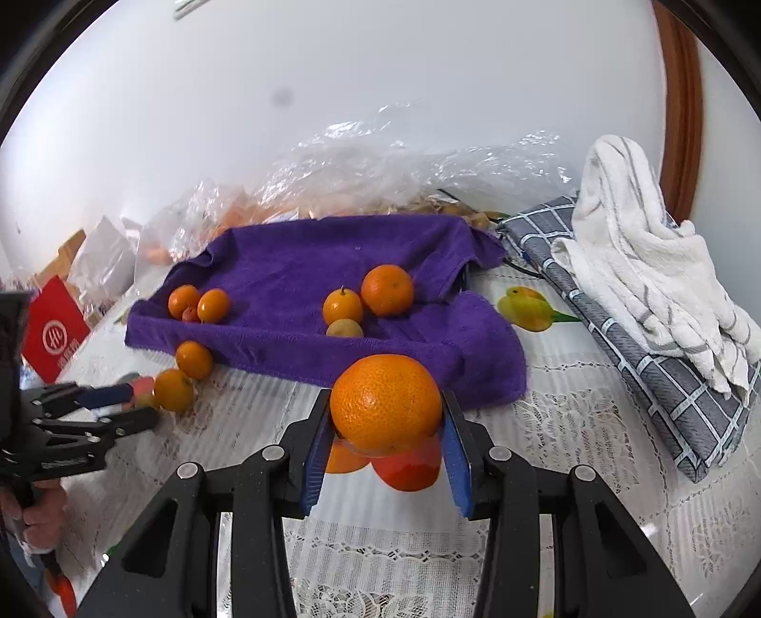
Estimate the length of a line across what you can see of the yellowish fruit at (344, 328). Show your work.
Real span ≈ 2.3 cm
Edges: (327, 328), (361, 328)
Span in pixels = 361 - 327 = 34 px
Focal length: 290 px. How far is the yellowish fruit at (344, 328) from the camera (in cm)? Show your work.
Distance = focal length × real span / span in pixels = 290 × 2.3 / 34 = 19.6 cm
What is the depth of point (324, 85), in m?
0.319
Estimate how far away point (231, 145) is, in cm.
39.0
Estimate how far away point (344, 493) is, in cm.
13.7
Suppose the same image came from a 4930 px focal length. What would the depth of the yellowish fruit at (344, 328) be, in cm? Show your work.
Distance = focal length × real span / span in pixels = 4930 × 2.3 / 34 = 333.5 cm
